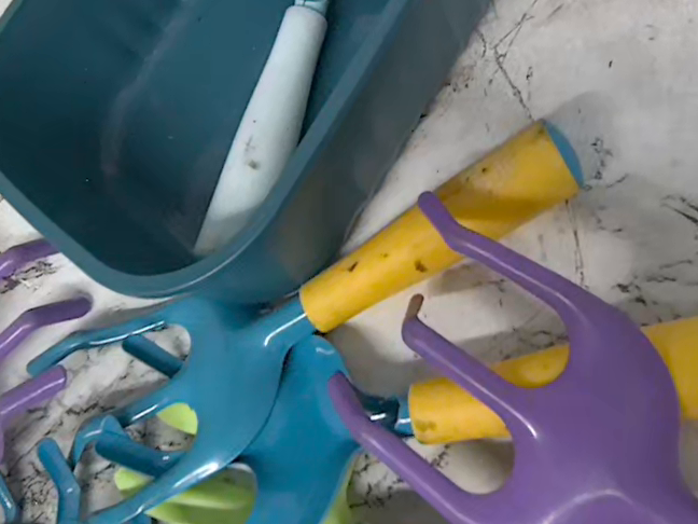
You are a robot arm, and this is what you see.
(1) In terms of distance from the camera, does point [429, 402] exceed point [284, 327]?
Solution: no
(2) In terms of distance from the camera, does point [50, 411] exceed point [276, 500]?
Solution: yes
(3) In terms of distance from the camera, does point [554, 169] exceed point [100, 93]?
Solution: no
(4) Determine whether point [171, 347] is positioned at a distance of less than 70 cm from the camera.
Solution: yes
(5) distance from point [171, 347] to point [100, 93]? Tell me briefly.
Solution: 11.1 cm
